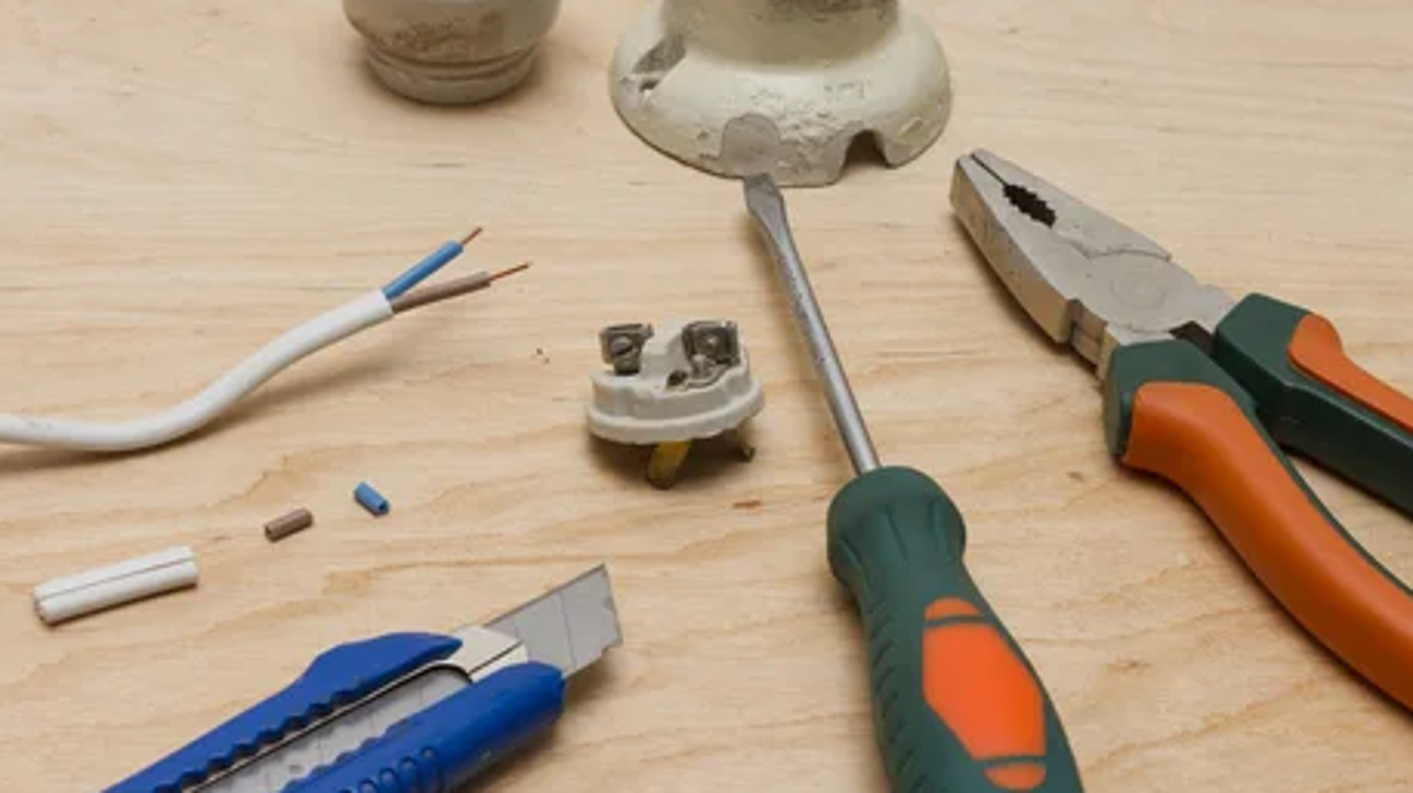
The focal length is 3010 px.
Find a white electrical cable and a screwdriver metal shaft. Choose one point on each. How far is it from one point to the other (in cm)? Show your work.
White electrical cable: pixel (115, 584), depth ≈ 50.9 cm
Screwdriver metal shaft: pixel (809, 319), depth ≈ 55.3 cm
Gap across the image ≈ 12.8 cm
Depth gap = 55.3 - 50.9 = 4.4 cm
Distance = √(gap across the image² + depth gap²) = √(12.8² + 4.4²) = 13.5 cm
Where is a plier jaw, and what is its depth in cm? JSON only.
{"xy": [1078, 263], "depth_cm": 56.5}
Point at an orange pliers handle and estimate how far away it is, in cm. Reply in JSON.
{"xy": [1312, 550], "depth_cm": 50.0}
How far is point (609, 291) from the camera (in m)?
0.58
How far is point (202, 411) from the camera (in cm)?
54.1
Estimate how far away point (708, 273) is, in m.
0.59
